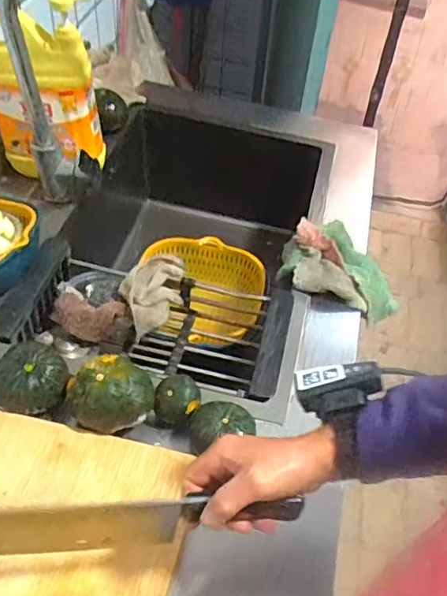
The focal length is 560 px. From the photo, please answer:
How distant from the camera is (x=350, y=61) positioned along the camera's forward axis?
101.25 inches

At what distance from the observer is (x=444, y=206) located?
2.497 metres

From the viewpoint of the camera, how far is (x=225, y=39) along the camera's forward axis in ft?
6.890

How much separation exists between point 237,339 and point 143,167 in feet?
1.637

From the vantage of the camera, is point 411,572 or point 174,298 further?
point 174,298

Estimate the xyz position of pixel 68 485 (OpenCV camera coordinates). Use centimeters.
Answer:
(-15.8, 19.1, 56.0)

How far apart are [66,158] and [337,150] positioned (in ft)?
1.766

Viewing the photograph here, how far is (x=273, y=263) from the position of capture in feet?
3.974

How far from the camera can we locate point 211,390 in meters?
0.689

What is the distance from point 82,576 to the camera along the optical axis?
0.497 meters

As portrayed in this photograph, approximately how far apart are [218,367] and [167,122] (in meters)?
0.594

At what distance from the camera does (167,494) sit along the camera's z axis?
0.554 metres

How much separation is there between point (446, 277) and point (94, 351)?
1.799 metres

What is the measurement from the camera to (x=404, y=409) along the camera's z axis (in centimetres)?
41.2

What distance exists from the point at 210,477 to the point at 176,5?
4.772ft

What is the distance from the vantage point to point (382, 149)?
2.628 meters

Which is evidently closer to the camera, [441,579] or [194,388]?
[441,579]

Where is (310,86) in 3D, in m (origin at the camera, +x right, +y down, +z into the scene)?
(0.207, -0.486, 1.391)

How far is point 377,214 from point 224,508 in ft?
7.370

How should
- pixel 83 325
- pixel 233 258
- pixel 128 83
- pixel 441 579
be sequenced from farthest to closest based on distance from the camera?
pixel 128 83 → pixel 233 258 → pixel 83 325 → pixel 441 579

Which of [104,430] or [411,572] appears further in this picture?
[104,430]

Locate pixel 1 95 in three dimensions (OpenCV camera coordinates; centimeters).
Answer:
(-31.7, -28.3, 88.0)

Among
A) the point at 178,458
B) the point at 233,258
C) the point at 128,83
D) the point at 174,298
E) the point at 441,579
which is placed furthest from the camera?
the point at 128,83
